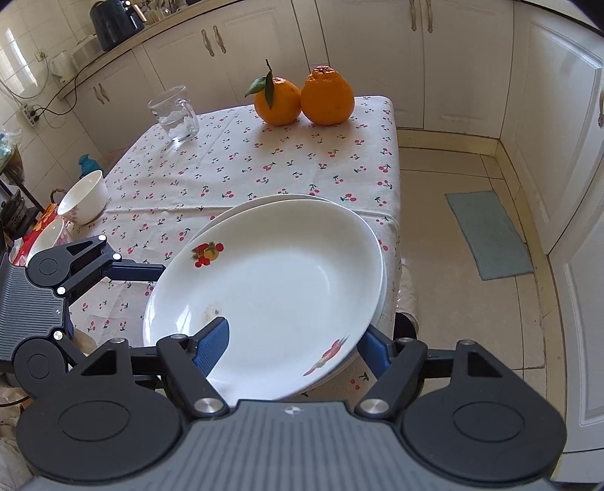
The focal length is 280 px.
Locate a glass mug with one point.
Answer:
[175,113]

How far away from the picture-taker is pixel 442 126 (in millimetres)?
994

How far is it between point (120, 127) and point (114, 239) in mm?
1532

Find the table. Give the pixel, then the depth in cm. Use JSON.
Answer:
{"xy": [286, 162], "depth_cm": 35.5}

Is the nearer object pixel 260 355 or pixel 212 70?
pixel 260 355

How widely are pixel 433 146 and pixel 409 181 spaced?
26.9cm

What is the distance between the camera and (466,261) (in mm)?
777

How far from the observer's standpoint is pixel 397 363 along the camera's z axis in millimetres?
78

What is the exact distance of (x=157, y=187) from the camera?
1.313ft

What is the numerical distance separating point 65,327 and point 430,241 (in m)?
0.94

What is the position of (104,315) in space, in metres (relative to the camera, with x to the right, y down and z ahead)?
(-0.224, 0.067, 0.275)

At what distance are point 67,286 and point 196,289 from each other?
0.353ft

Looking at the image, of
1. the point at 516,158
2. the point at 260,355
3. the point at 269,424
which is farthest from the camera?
the point at 516,158

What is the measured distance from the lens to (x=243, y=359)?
0.16m

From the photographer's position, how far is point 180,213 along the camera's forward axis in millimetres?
343

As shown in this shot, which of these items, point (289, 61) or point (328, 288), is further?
point (289, 61)

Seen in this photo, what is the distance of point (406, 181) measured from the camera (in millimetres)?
1025

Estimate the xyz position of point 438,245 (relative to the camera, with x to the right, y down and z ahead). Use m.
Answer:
(0.475, -0.045, 0.836)

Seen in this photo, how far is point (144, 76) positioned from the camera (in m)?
1.06
